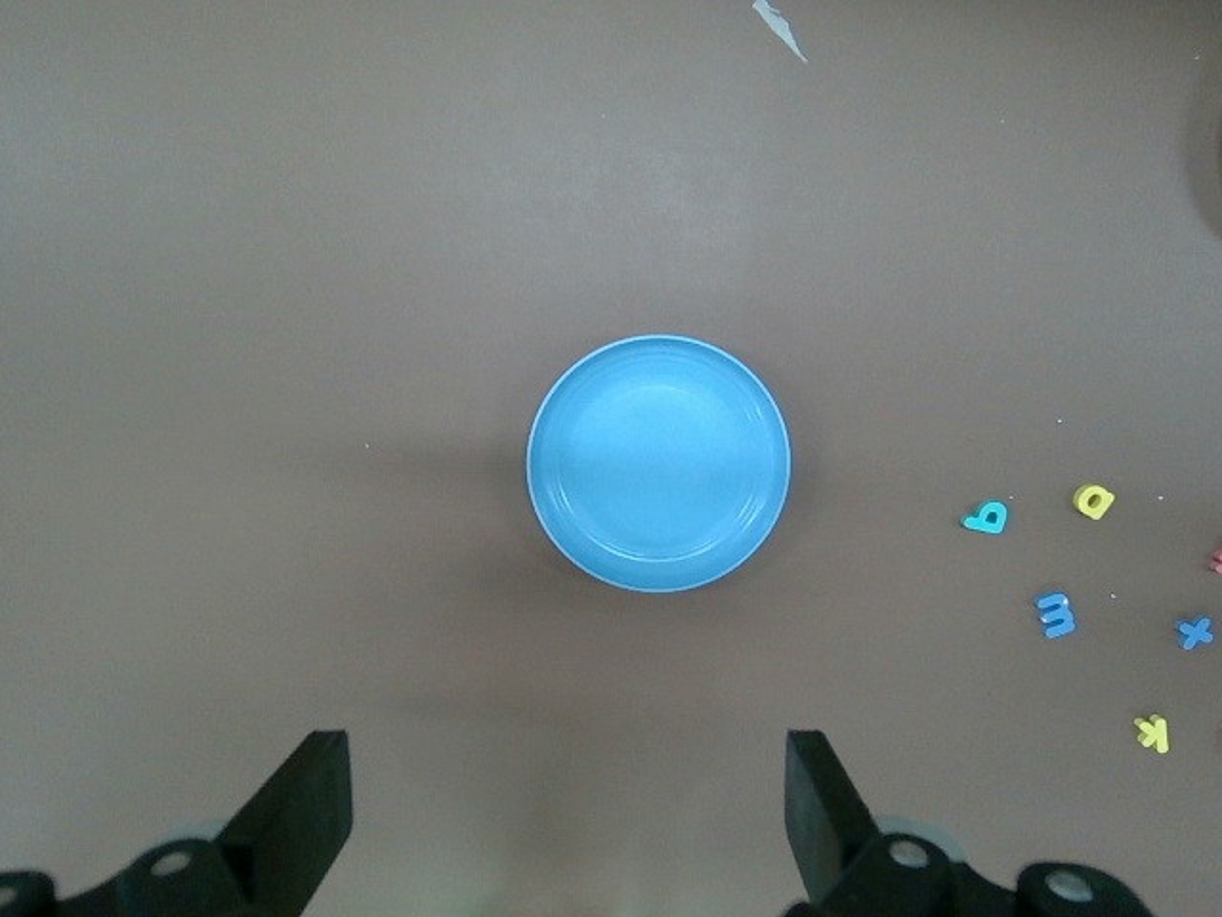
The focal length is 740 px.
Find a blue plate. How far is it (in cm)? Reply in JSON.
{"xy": [659, 444], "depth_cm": 56.6}
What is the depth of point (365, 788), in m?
0.63
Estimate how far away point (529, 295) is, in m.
0.55
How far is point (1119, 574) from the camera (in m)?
0.60
